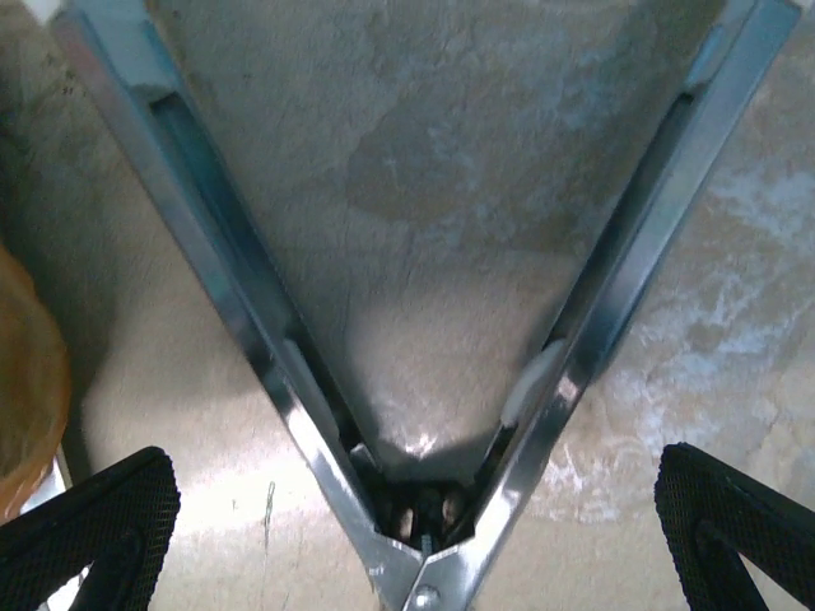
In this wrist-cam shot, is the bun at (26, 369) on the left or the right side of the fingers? Left
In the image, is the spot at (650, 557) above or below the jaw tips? Below
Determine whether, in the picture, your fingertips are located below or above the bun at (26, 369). Below
